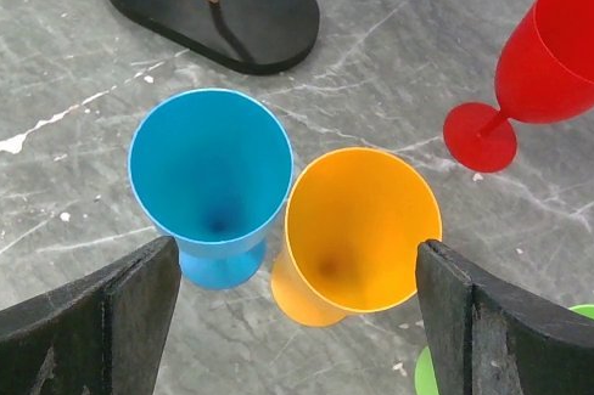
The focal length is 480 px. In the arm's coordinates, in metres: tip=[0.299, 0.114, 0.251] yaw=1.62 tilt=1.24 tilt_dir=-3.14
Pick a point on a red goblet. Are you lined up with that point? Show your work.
Red goblet: pixel (581, 44)
Spot straight below the gripper: (269, 319)
Offset right in the image ≈ 0.217 m
Offset up in the image ≈ 0.190 m
Image right, in the arm's axes = (cos(yaw), sin(yaw)) = (cos(1.62), sin(1.62)) = (-0.049, 0.999)
Image up, in the arm's axes = (-sin(yaw), cos(yaw)) = (-0.999, -0.049)
Move = offset right × image right + offset up × image up = 0.217 × (-0.049, 0.999) + 0.190 × (-0.999, -0.049) = (-0.200, 0.207) m
Target = tip + move = (0.299, 0.114) + (-0.200, 0.207) = (0.099, 0.321) m
Distance to move = √((-0.200)² + 0.207²) = 0.288 m
Lined up (within 0.02 m)? 0.288 ≥ 0.02, so no
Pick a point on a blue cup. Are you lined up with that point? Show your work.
Blue cup: pixel (211, 156)
Spot straight below the gripper: (269, 319)
Offset right in the image ≈ -0.045 m
Offset up in the image ≈ 0.088 m
Image right, in the arm's axes = (cos(yaw), sin(yaw)) = (cos(1.62), sin(1.62)) = (-0.049, 0.999)
Image up, in the arm's axes = (-sin(yaw), cos(yaw)) = (-0.999, -0.049)
Move = offset right × image right + offset up × image up = -0.045 × (-0.049, 0.999) + 0.088 × (-0.999, -0.049) = (-0.086, -0.049) m
Target = tip + move = (0.299, 0.114) + (-0.086, -0.049) = (0.213, 0.065) m
Distance to move = √((-0.086)² + (-0.049)²) = 0.099 m
Lined up (within 0.02 m)? 0.099 ≥ 0.02, so no
